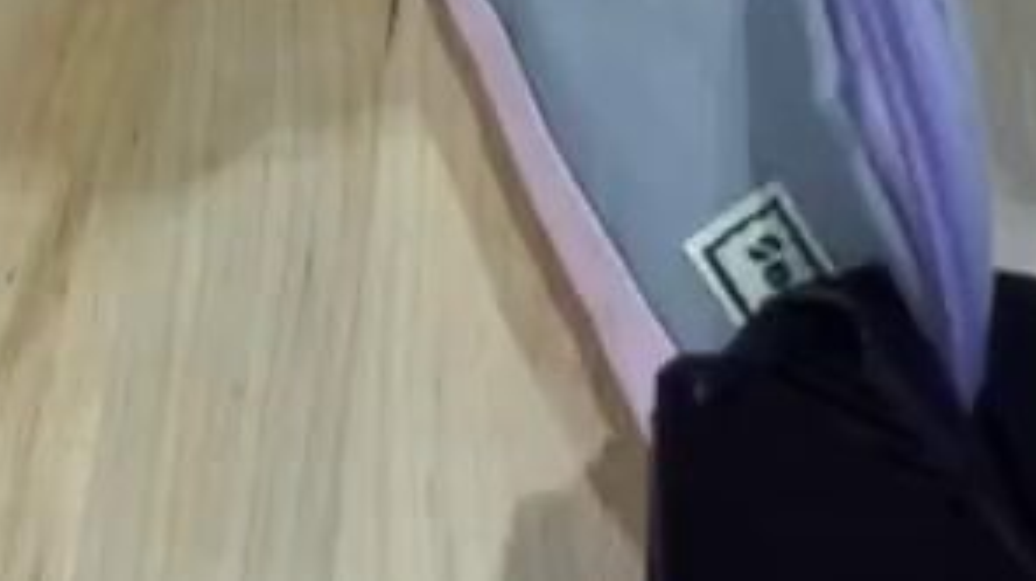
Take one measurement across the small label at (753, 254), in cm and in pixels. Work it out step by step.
Real size ~ 1.8 cm
Opposite edges: (708, 282), (804, 223)
Size in pixels = sqrt((804 - 708)**2 + (282 - 223)**2) = 113 px
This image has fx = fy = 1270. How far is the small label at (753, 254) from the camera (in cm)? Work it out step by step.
Depth = focal length * real size / size in pixels = 1270 * 1.8 / 113 = 20.2 cm
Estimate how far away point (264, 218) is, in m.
0.264
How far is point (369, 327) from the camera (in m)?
0.258
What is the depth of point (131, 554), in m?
0.233
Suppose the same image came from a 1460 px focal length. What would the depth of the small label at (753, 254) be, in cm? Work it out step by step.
Depth = focal length * real size / size in pixels = 1460 * 1.8 / 113 = 23.3 cm
